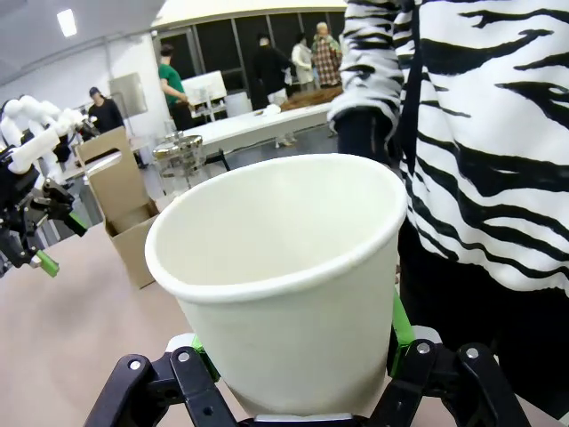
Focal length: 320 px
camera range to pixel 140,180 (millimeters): 494
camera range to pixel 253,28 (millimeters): 6032
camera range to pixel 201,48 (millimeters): 5650
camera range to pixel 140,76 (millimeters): 5278
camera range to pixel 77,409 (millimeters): 252
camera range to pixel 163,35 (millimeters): 5179
